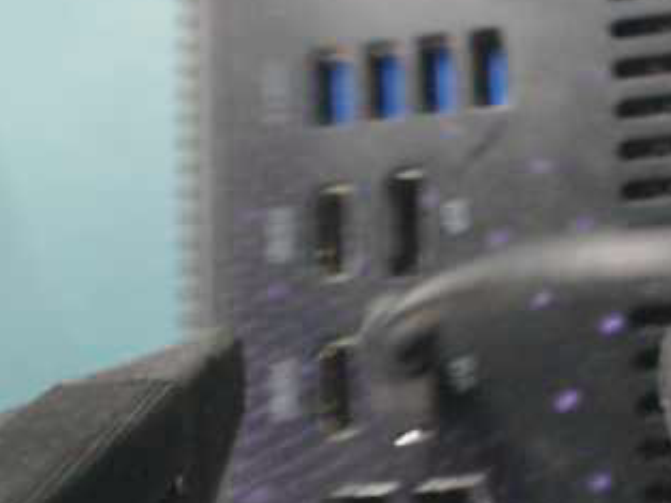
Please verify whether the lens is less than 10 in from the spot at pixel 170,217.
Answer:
No
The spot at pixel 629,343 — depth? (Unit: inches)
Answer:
8.1 in
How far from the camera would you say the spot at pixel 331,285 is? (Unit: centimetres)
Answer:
22.1 cm
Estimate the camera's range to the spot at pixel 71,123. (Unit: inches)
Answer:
18.1 in
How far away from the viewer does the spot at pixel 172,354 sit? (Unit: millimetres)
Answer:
139 mm
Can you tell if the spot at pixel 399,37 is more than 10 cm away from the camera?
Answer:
Yes
